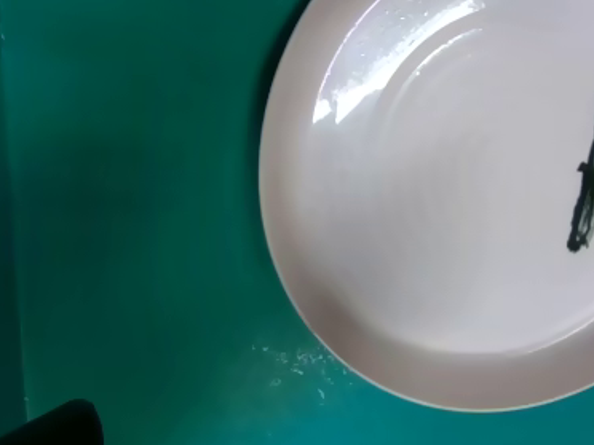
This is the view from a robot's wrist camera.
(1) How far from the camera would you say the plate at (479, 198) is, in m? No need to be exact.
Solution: That's 0.19m.
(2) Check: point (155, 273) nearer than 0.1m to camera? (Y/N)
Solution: N
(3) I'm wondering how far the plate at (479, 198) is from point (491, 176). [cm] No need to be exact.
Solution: It's about 1cm.
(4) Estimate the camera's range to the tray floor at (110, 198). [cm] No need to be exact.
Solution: Looks like 19cm.
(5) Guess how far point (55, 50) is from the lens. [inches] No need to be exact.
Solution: Maybe 7in.
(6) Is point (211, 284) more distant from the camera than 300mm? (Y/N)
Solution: N
